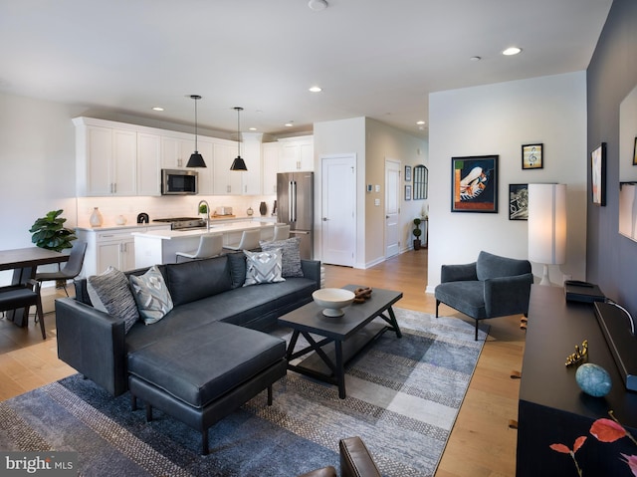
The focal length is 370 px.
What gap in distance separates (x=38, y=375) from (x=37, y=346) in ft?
2.33

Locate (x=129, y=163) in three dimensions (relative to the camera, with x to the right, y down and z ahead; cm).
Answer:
(-318, -126, 619)

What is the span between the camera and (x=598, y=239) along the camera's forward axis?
11.2 feet

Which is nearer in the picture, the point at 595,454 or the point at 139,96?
the point at 595,454

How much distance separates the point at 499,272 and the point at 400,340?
145 centimetres

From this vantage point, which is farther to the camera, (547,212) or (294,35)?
(547,212)

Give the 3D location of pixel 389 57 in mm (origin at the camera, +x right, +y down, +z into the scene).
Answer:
(732, -1863, 3775)

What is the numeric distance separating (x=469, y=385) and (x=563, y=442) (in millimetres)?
1688

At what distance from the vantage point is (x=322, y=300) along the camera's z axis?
2883 mm

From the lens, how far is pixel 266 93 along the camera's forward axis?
5.06m

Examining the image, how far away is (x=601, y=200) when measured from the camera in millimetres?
3045

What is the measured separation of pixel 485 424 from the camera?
2.29 meters

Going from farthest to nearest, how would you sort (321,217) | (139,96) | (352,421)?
1. (321,217)
2. (139,96)
3. (352,421)

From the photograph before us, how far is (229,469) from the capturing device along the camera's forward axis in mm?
1891

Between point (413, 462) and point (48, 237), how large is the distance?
212 inches

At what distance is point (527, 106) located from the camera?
4461mm

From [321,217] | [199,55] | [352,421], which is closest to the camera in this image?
[352,421]

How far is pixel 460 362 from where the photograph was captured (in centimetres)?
312

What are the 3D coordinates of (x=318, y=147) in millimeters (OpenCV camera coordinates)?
(10, -1793, 7266)

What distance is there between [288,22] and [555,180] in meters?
3.52

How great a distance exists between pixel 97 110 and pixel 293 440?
240 inches

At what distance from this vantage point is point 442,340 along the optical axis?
359 centimetres

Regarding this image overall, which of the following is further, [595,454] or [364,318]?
[364,318]
